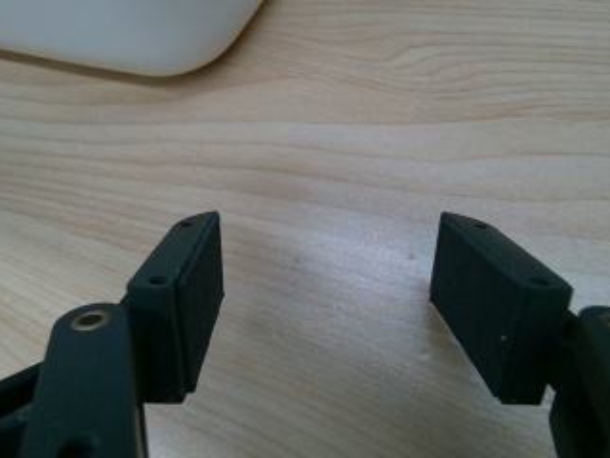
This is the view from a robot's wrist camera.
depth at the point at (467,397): 0.101 metres
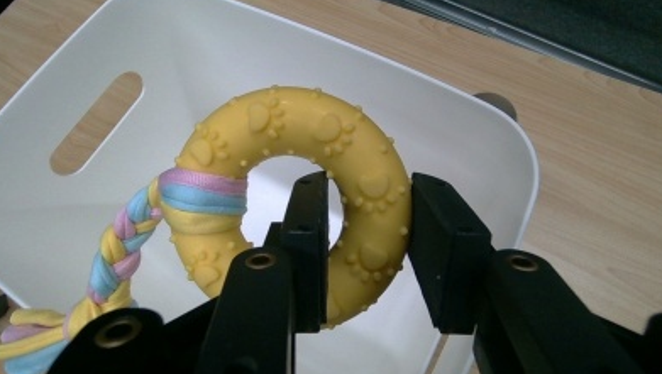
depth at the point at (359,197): 0.094 metres
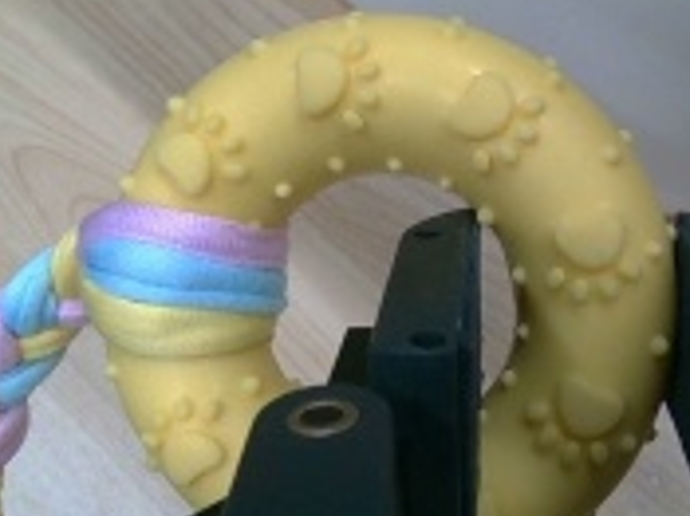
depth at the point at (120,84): 0.314 metres
